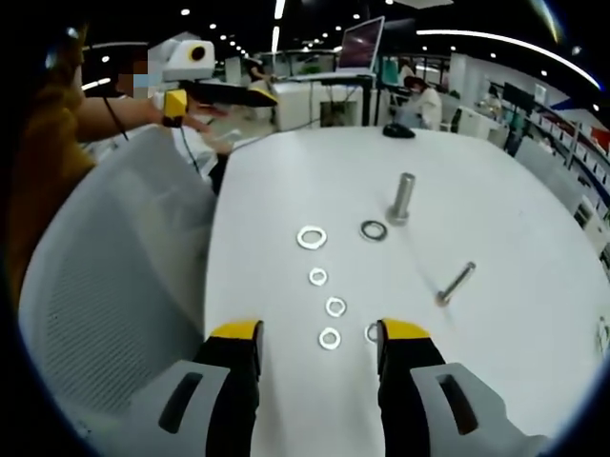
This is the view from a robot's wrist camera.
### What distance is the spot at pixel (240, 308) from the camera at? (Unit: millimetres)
In camera coordinates, the spot at pixel (240, 308) has a depth of 172 mm.

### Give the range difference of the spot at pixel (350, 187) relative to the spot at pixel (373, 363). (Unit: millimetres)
The depth gap between the spot at pixel (373, 363) and the farther spot at pixel (350, 187) is 175 mm.

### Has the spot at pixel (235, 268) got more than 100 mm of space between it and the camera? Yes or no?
Yes

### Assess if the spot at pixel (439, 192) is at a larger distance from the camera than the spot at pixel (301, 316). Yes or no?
Yes

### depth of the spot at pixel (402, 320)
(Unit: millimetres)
The spot at pixel (402, 320) lies at roughly 158 mm from the camera.

